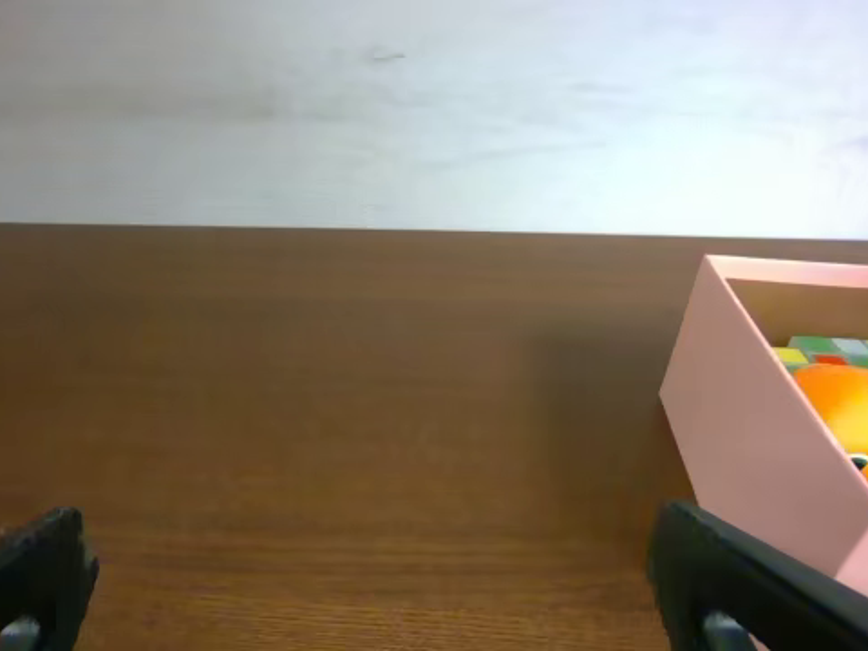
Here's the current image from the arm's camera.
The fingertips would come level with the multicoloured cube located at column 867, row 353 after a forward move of 21.6 cm.
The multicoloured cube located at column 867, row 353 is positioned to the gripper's right.
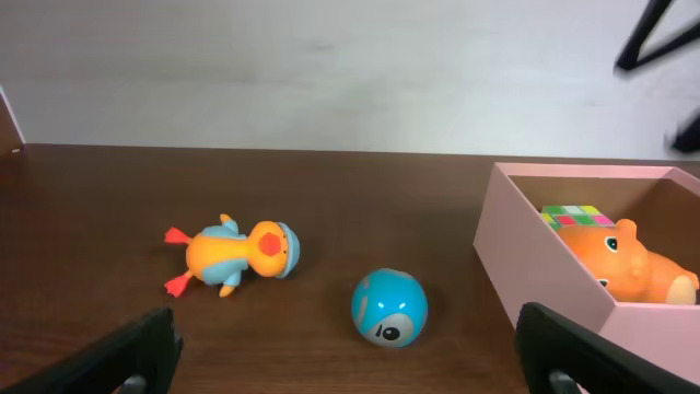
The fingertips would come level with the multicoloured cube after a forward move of 23.9 cm.
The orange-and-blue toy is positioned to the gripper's left.
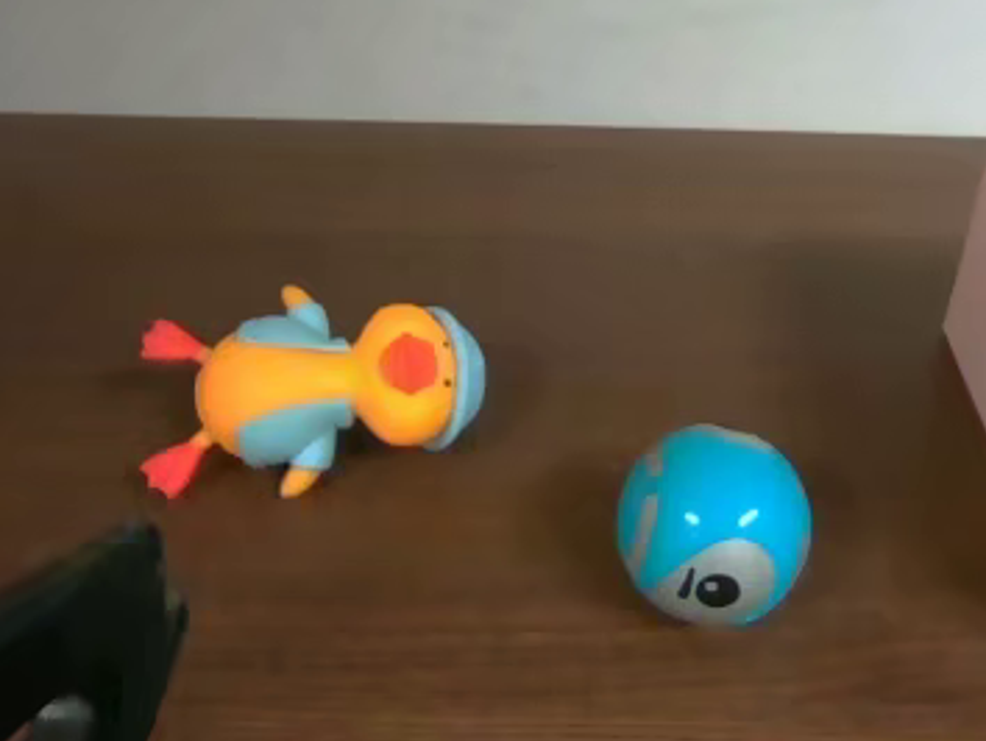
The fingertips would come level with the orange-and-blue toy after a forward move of 18.8 cm.
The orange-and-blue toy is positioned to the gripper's left.
